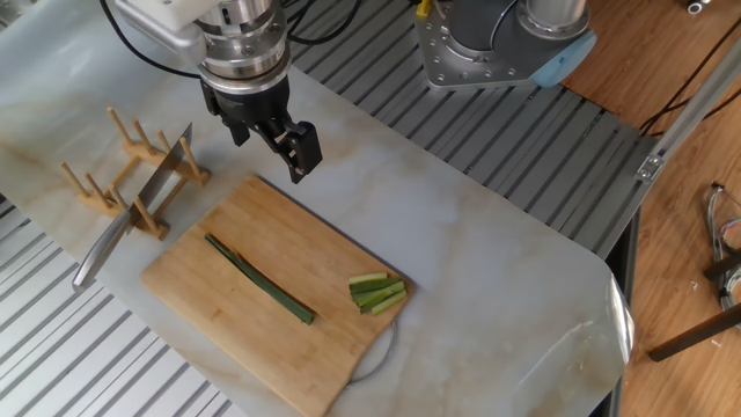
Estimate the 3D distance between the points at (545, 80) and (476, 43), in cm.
16.2
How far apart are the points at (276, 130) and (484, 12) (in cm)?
52.7
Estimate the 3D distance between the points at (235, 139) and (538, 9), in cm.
49.6
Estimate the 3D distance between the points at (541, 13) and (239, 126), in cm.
49.0
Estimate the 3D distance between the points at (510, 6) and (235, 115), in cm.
56.9
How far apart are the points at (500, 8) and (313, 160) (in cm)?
50.6
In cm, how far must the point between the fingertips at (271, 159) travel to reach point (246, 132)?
4.6
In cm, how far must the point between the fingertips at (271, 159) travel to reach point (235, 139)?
4.9
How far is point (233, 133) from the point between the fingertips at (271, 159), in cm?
5.4
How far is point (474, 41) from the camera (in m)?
0.976
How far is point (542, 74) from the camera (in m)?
0.879
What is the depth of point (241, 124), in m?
0.636
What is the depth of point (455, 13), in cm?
96.7
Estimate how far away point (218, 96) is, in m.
0.521
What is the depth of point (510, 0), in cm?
89.1
